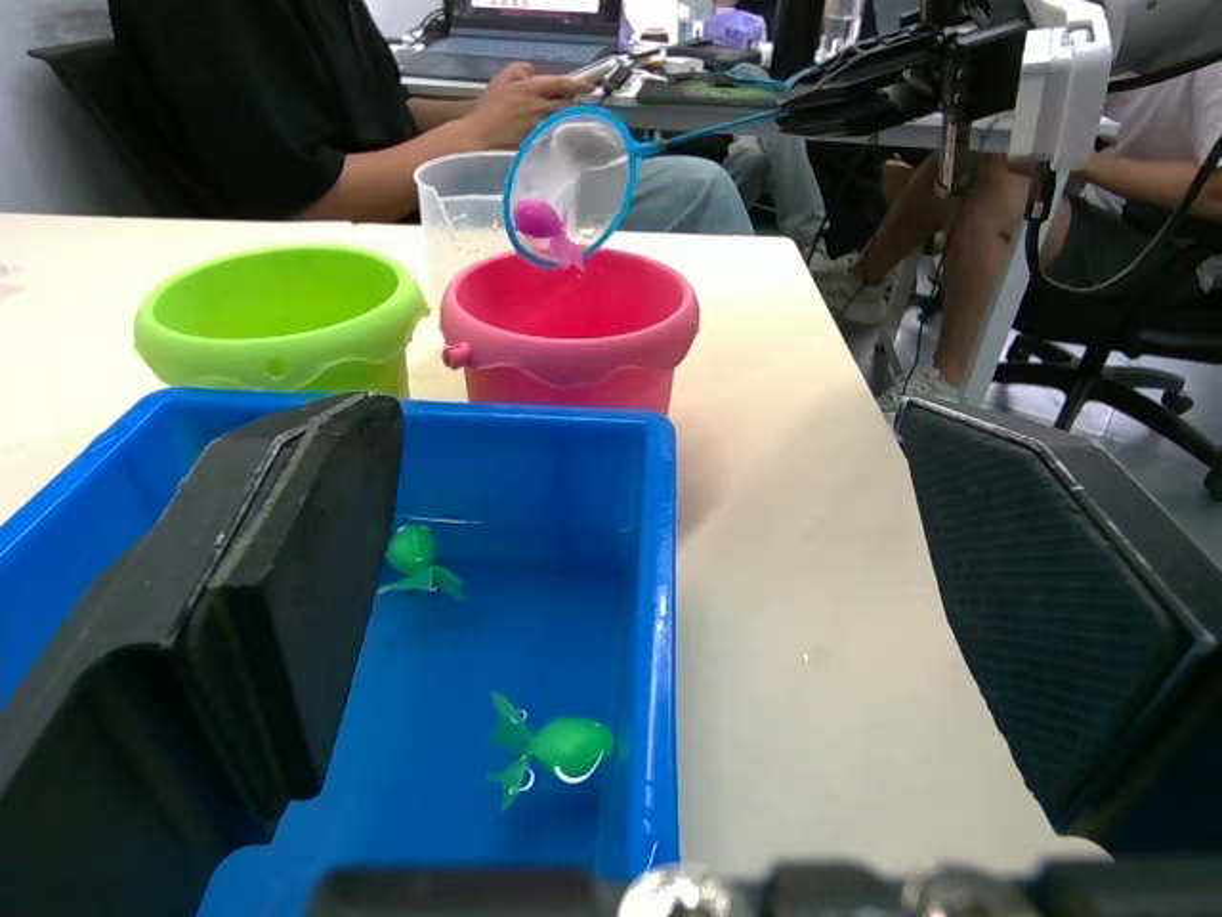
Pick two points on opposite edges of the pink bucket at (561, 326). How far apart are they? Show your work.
True span ≈ 10.5 cm
Edge pixels: (441, 320), (694, 334)
Span in pixels = √((694 − 441)² + (334 − 320)²) = 253 px
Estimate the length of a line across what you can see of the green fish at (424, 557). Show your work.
True span ≈ 2.2 cm
Edge pixels: (422, 589), (427, 530)
Span in pixels = √((427 − 422)² + (589 − 530)²) = 59 px
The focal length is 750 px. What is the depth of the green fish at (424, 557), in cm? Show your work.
Distance = focal length × true span / span in pixels = 750 × 2.2 / 59 = 28.0 cm
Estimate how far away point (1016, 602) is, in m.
0.073
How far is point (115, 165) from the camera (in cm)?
84.8
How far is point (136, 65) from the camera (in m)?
0.787
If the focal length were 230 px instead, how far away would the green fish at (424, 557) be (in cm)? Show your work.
Distance = focal length × true span / span in pixels = 230 × 2.2 / 59 = 8.6 cm
